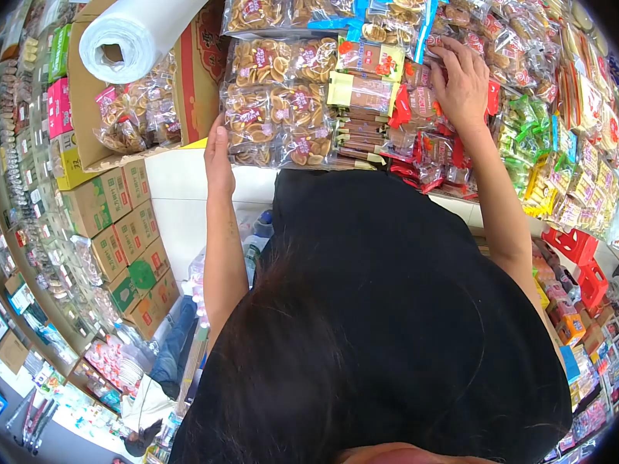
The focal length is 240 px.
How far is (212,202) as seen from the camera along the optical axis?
1.209 ft

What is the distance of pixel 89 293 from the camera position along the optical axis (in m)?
1.17

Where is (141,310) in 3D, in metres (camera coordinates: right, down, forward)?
(-1.325, 0.621, 1.459)

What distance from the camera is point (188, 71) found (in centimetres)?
28.6

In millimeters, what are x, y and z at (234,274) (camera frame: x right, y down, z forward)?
(-121, 68, 367)

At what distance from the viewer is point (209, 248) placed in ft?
1.21

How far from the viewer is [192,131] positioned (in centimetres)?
33.6

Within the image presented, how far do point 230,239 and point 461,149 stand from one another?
1.385ft

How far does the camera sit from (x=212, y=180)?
1.197 ft

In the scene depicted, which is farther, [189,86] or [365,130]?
[365,130]

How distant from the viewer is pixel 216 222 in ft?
1.21

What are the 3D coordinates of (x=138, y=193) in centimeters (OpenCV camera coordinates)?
(-120.7, -28.1, 135.3)

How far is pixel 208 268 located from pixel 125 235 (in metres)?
1.40

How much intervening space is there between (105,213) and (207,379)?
1487 mm

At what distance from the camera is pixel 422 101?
29.4cm

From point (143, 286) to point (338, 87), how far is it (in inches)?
74.45

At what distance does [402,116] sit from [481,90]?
14.0 centimetres

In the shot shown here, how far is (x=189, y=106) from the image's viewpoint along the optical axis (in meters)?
0.31

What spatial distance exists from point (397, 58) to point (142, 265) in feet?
6.40
